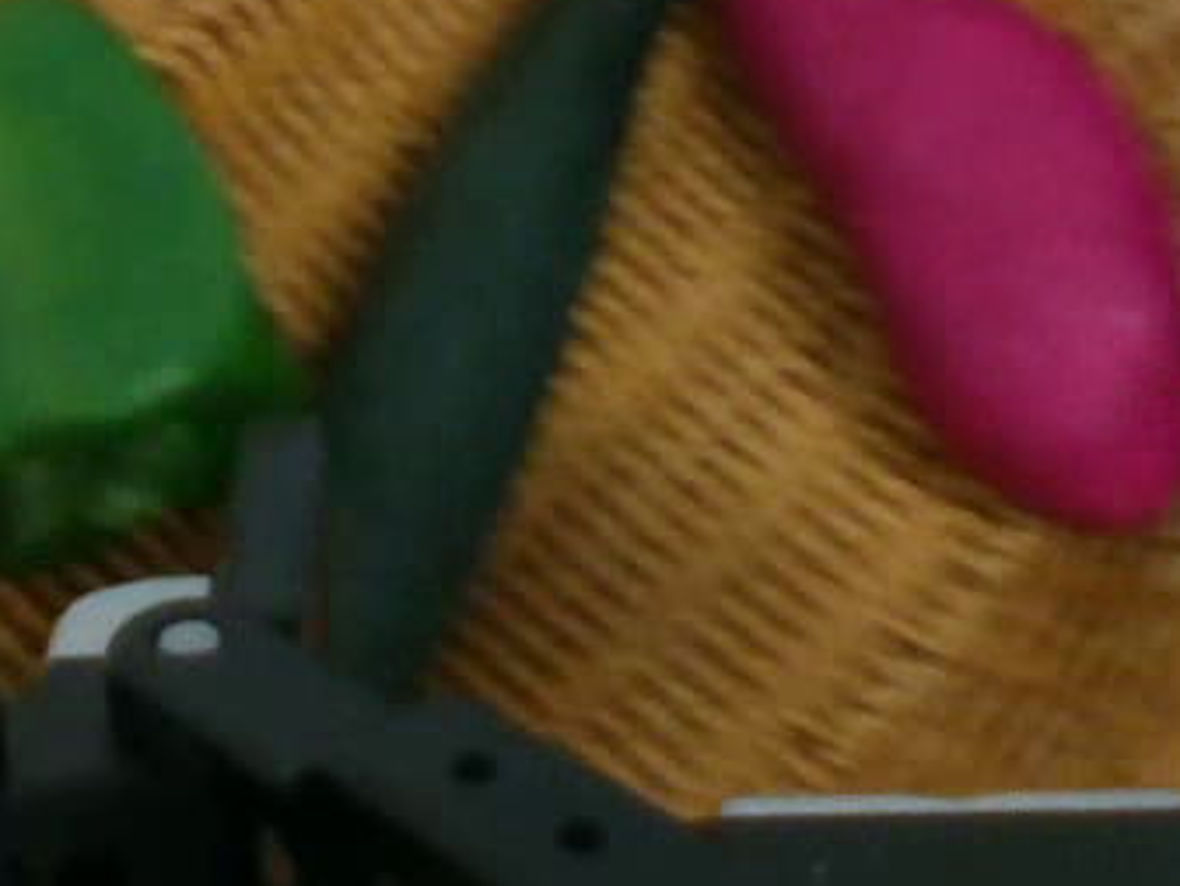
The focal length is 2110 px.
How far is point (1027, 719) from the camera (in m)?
0.311
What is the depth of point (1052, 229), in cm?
29.7
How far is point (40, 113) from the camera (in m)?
0.301
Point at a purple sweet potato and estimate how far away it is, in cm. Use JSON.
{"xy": [968, 211], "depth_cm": 30.2}
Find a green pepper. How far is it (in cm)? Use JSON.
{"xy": [19, 264], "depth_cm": 29.0}
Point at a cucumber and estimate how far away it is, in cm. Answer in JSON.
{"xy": [495, 264], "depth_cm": 31.4}
